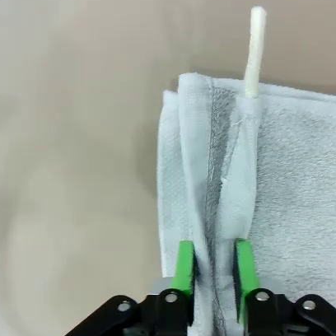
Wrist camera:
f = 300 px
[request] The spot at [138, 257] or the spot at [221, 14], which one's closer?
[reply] the spot at [221, 14]
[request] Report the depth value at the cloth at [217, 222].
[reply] ~14.2 cm
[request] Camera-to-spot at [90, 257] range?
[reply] ~20.3 cm
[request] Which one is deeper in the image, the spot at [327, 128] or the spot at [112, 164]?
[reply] the spot at [112, 164]
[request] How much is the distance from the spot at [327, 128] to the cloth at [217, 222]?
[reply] ~8.1 cm
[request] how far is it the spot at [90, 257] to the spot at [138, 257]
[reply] ~3.8 cm
